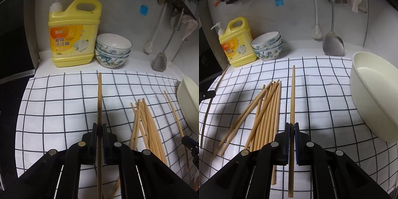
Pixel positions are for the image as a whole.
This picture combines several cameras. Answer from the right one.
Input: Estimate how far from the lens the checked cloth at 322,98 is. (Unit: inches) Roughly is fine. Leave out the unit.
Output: 9
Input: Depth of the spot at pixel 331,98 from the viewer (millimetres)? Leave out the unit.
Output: 215
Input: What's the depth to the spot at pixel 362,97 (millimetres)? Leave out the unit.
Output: 153
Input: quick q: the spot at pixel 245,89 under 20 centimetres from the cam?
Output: no
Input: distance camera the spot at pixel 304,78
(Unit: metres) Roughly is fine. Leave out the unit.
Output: 0.26
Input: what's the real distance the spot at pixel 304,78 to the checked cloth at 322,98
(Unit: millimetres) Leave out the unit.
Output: 80
